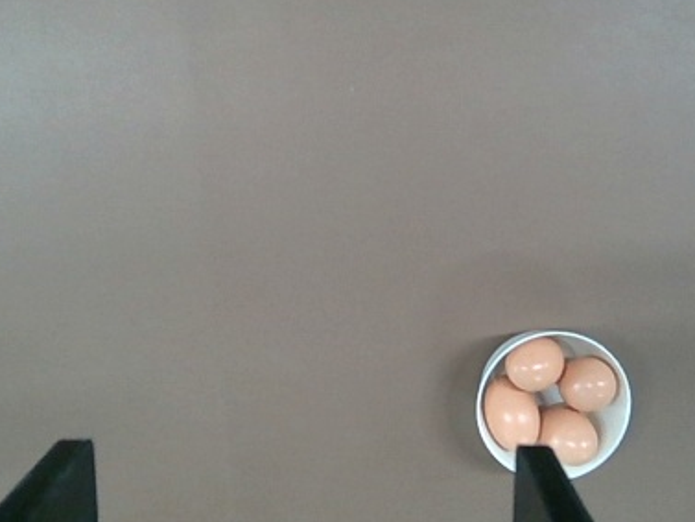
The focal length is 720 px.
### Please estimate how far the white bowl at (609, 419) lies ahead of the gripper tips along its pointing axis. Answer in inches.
14.4

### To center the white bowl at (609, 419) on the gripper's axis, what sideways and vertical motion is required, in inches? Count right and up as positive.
(+8.2, -6.0)

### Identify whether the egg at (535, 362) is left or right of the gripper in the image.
right

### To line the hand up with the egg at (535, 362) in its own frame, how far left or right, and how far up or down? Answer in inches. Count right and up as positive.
(+5.8, -4.1)

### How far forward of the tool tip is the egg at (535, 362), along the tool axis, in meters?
0.360

